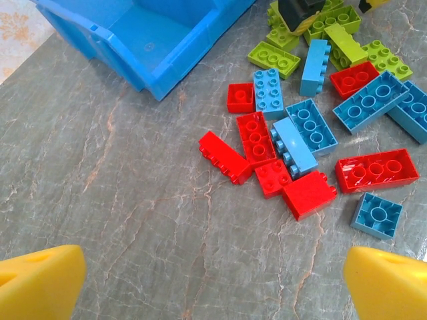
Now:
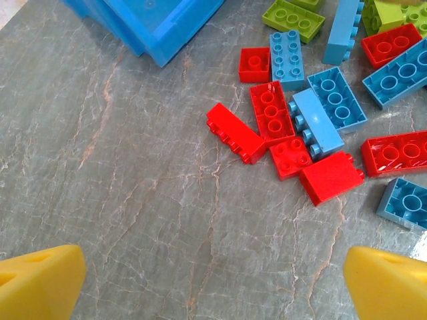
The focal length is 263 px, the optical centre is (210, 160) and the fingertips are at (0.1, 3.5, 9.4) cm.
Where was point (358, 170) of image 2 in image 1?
[331, 187]
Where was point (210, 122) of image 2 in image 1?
[202, 148]
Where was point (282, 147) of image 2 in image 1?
[266, 168]
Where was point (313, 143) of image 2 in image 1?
[292, 164]
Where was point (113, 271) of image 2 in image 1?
[113, 286]
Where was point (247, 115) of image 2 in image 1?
[235, 141]
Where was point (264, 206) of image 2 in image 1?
[252, 222]
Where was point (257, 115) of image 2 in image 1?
[243, 141]
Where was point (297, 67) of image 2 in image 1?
[277, 99]
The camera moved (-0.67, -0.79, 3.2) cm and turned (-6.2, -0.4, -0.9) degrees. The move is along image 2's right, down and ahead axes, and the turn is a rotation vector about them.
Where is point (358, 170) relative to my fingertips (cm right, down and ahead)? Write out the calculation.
Match in image 1: (331, 187)
Lens distortion: small
With the camera's turn undone = (331, 187) rotated by (6.2, 0.4, 0.9) degrees = (332, 160)
Shift in x = 332 − 358 = -26 px
Pixels from centre = 332 − 210 = 122 px
Depth = (focal length × move right − pixels from centre × move ahead) ÷ shift = (263 × (-0.67) − 122 × 3.2) ÷ (-26) = (-176.21 − 390.4) ÷ (-26) = -566.61 ÷ (-26) = 21.8 cm
Right of the camera = (x − centre x) × depth ÷ focal length = (358 − 210) × 21.8 ÷ 263 = 12.3 cm
Down from the camera = (y − centre y) × depth ÷ focal length = (170 − 160) × 21.8 ÷ 263 = 0.8 cm
From the fingertips = (right, down, depth) − fingertips = (12.3, 0.8, 21.8) − (0.1, 3.5, 9.4) = (12.2, -2.7, 12.4) cm
Would closing now pinch that exact spot? no
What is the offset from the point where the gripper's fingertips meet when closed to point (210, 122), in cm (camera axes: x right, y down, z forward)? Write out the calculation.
Match in image 1: (202, 148)
Lens distortion: small
With the camera's turn undone = (202, 148) rotated by (6.2, 0.4, 0.9) degrees = (204, 119)
Shift in x = 204 − 210 = -6 px, too small to triangulate
Depth by eye ≈ 26.5 cm
Right of the camera = (x − centre x) × depth ÷ focal length = (210 − 210) × 26.5 ÷ 263 = 0.0 cm
Down from the camera = (y − centre y) × depth ÷ focal length = (122 − 160) × 26.5 ÷ 263 = -3.8 cm
From the fingertips = (right, down, depth) − fingertips = (0.0, -3.8, 26.5) − (0.1, 3.5, 9.4) = (-0.1, -7.3, 17.1) cm
Would closing now pinch that exact spot? no
